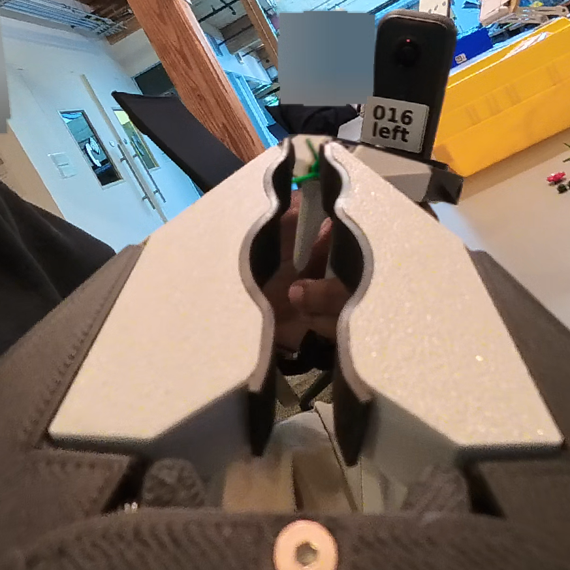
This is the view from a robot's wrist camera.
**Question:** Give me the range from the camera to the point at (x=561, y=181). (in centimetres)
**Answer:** Approximately 41.9 cm.

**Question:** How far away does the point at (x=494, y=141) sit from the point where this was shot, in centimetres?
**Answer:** The camera is 55.0 cm from the point at (x=494, y=141).

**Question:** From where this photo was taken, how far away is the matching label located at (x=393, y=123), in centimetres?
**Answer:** I'd say 29.8 cm.

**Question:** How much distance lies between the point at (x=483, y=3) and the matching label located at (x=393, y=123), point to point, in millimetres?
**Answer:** roughly 1442 mm

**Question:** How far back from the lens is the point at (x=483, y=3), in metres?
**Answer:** It's roughly 1.412 m from the lens.

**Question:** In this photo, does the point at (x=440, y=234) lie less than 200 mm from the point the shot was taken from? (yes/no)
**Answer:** yes

